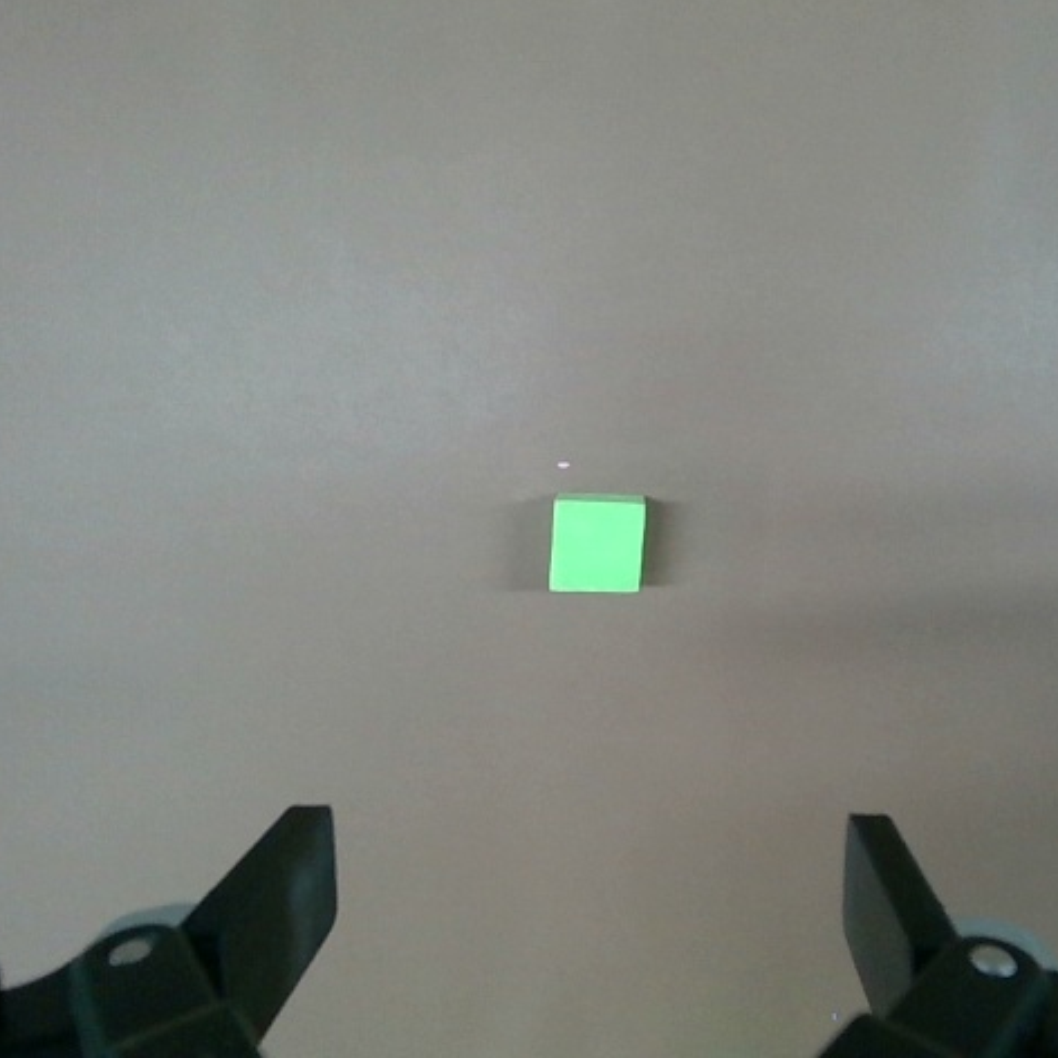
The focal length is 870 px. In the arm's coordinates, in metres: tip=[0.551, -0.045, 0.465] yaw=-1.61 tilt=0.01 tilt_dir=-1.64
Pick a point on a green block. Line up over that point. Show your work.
Green block: at (597, 554)
Going straight down, the gripper lands at: (623, 569)
Offset right in the picture ≈ -0.016 m
Offset up in the picture ≈ 0.010 m
Picture right, in the arm's axes = (cos(yaw), sin(yaw)) = (cos(-1.61), sin(-1.61)) = (-0.039, -0.999)
Picture up, in the arm's axes = (-sin(yaw), cos(yaw)) = (0.999, -0.039)
Move = offset right · picture right + offset up · picture up = -0.016 · (-0.039, -0.999) + 0.010 · (0.999, -0.039) = (0.011, 0.016) m
Target = tip + move = (0.551, -0.045) + (0.011, 0.016) = (0.562, -0.029) m
Distance to move = √(0.011² + 0.016²) = 0.019 m
Lined up already (within 0.02 m)? 0.019 < 0.02, so yes
